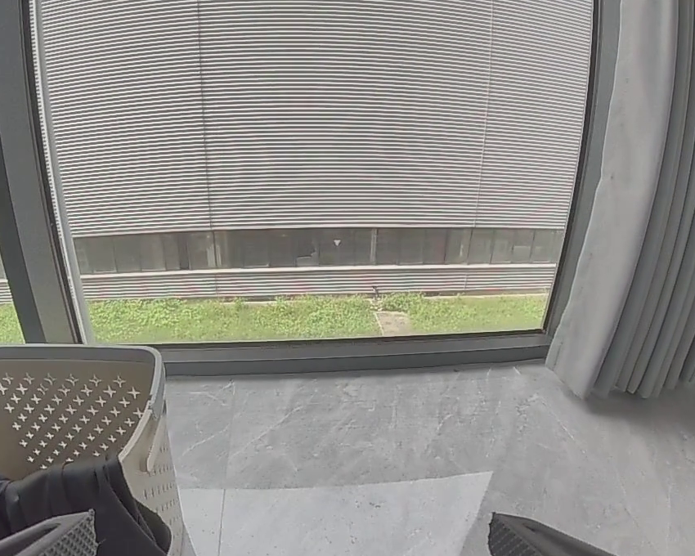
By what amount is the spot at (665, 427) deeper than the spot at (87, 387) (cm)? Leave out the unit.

41.1

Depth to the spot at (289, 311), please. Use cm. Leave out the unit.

116.7

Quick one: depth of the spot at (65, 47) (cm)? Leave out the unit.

79.9

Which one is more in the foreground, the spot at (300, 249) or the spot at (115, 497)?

spot at (115, 497)

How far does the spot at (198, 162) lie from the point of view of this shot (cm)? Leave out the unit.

97.2

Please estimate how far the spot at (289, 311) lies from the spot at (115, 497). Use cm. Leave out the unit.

83.9

